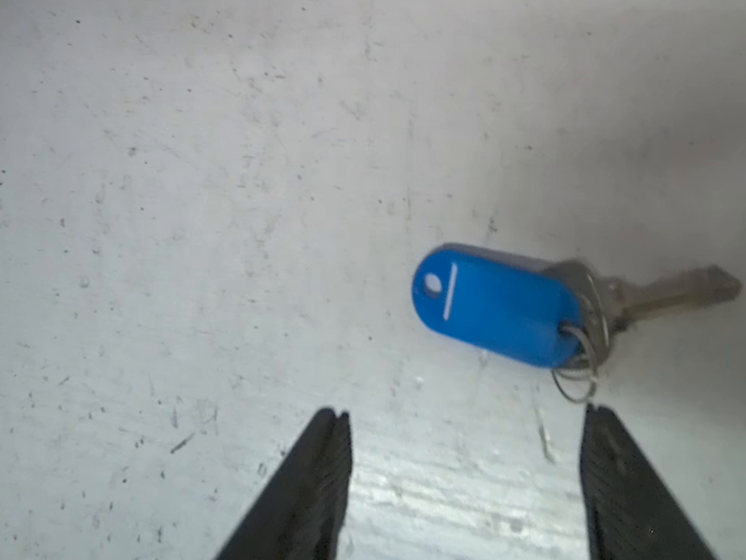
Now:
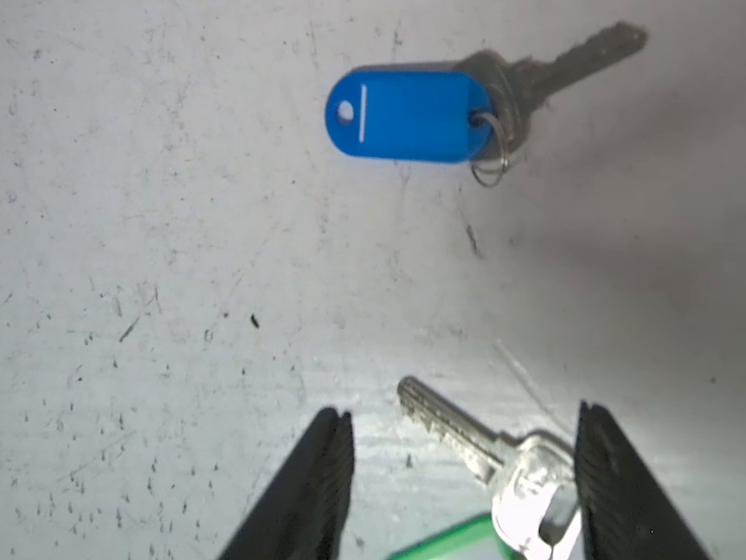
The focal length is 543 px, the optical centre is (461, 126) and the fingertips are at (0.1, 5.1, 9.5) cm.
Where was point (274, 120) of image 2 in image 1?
[359, 273]
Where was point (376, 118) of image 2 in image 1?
[463, 301]
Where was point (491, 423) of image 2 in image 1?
out of view
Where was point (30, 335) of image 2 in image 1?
[80, 423]
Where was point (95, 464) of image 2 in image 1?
out of view
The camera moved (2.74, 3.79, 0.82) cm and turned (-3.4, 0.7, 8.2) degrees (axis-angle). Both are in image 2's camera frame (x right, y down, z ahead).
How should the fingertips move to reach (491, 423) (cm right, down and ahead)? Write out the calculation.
Same point in image 1: out of view, so can't triangulate
Depth: about 13.8 cm
Right of the camera: about 0.8 cm
Down from the camera: about 7.0 cm
Offset = (right, down, depth) - fingertips = (0.8, 7.0, 13.8) - (0.1, 5.1, 9.5) = (0.7, 1.9, 4.3) cm
Would closing now pinch that exact spot? no
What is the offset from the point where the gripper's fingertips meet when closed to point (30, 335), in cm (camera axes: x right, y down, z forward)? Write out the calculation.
Same point in image 1: (80, 423)
Lens distortion: small
With the camera's turn undone = (80, 423) rotated by (3.4, -0.7, -8.2) degrees = (126, 434)
Parallax in y = 434 - 335 = 99 px
Pixels from centre = 434 - 126 = 308 px
Depth = (focal length * move down - pixels from centre * move ahead) / parallax = (543 * 3.79 - 308 * 0.82) / 99 = (2057.97 - 252.56) / 99 = 1805.41 / 99 = 18.2 cm
Right of the camera: about -14.5 cm
Down from the camera: about 6.6 cm
Offset = (right, down, depth) - fingertips = (-14.5, 6.6, 18.2) - (0.1, 5.1, 9.5) = (-14.6, 1.5, 8.7) cm
Would closing now pinch that exact spot? no
